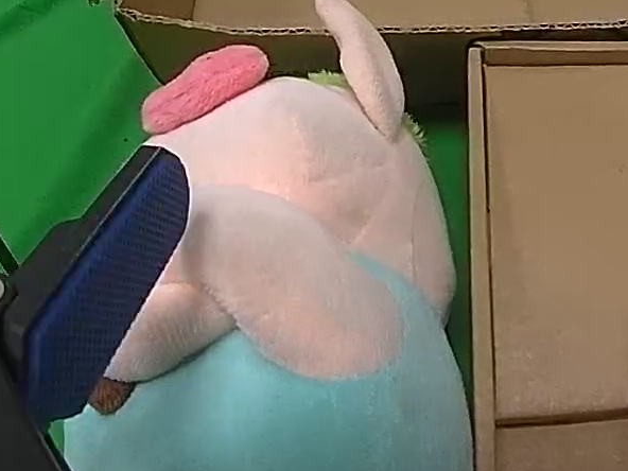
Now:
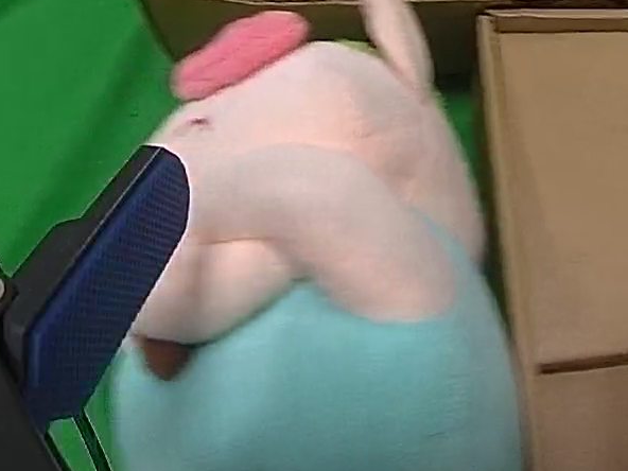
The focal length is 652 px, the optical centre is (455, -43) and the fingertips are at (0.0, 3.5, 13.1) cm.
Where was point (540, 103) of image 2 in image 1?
[526, 140]
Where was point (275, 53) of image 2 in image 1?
[236, 89]
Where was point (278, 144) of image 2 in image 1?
[223, 187]
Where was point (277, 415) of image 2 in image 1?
[205, 462]
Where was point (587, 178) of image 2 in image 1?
[579, 219]
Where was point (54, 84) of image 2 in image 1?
[53, 105]
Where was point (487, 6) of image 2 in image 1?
[477, 38]
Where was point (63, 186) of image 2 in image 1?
[58, 202]
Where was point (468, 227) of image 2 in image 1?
[431, 273]
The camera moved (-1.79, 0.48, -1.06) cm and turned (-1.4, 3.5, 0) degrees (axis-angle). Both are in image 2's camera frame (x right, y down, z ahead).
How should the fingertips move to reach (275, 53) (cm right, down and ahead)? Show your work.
Same point in image 1: (236, 89)
Lens distortion: noticeable, but triangulation still works here
With the camera's turn undone = (236, 89) rotated by (1.4, -3.5, 0) degrees = (192, 75)
Disparity in x = 192 − 275 = -83 px
Pixels from centre = 192 − 455 = -263 px
Depth = (focal length × move right − pixels from centre × move ahead) / disparity = (652 × (-1.79) − (-263) × (-1.06)) / (-83) = (-1167.08 − 278.78) / (-83) = -1445.86 / (-83) = 17.4 cm
Right of the camera ≈ -5.0 cm
Down from the camera ≈ 2.7 cm
Offset = (right, down, depth) − fingertips = (-5.0, 2.7, 17.4) − (0.0, 3.5, 13.1) = (-5.0, -0.8, 4.3) cm
Between the fingers? no
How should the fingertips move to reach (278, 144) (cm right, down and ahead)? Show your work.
Same point in image 1: (223, 187)
Lens distortion: too large to triangulate
Depth by eye ≈ 13.6 cm
Right of the camera ≈ -3.9 cm
Down from the camera ≈ 4.1 cm
Offset = (right, down, depth) − fingertips = (-3.9, 4.1, 13.6) − (0.0, 3.5, 13.1) = (-3.9, 0.6, 0.5) cm
Between the fingers? maybe
